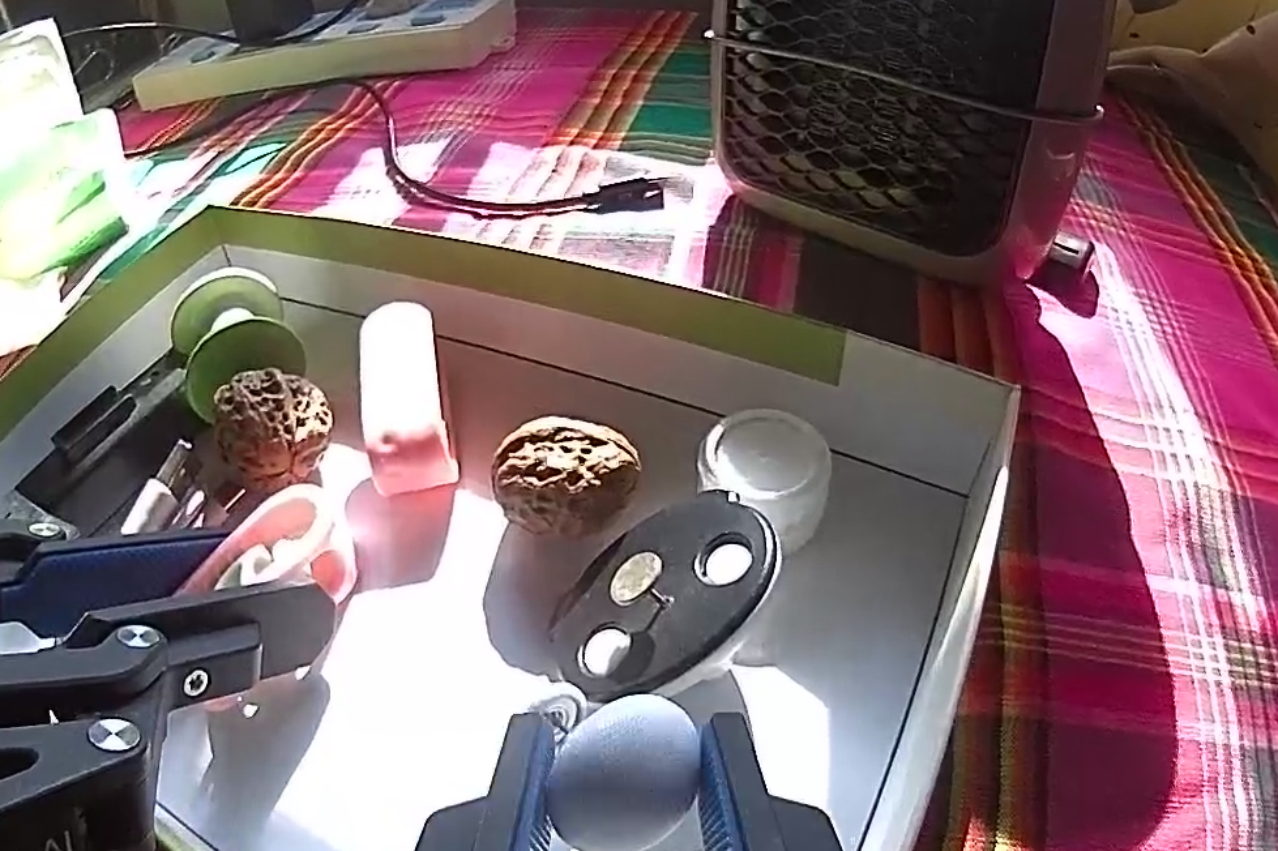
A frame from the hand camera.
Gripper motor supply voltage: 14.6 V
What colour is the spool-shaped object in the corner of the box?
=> The spool-shaped object is green.
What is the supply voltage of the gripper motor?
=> The gripper motor supply voltage is 14.6 V.
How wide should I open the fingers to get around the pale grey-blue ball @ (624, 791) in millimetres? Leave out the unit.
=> 25
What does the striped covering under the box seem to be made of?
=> It seems to be made of woven fabric.
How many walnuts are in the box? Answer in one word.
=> Two
